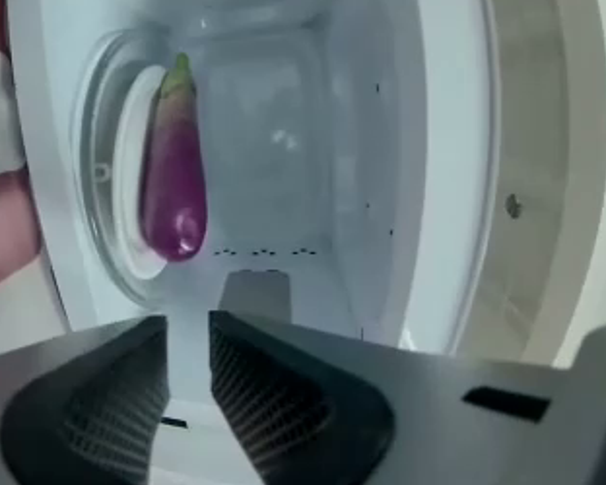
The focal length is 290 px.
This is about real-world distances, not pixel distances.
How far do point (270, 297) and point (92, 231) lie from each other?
0.20 m

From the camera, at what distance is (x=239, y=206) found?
1.280ft

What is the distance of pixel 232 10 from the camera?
238 mm

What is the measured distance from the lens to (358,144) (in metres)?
0.29

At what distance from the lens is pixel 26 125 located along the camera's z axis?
9.7cm

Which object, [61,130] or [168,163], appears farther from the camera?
[168,163]

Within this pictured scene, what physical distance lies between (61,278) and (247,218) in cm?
27.4

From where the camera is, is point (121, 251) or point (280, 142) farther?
point (280, 142)

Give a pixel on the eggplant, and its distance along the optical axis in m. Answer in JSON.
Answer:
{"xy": [177, 177], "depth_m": 0.183}

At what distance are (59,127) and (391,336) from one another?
21.6cm

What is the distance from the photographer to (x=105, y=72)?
5.10 inches

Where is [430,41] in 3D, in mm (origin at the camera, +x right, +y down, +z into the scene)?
(59, -76, 108)

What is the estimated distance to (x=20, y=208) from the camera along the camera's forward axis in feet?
0.40

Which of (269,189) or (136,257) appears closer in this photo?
(136,257)

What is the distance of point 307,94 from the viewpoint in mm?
338

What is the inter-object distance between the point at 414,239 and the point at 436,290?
3.0 cm

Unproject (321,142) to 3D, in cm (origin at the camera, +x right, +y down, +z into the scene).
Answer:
(2.8, -12.2, 36.6)

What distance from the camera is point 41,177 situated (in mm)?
112
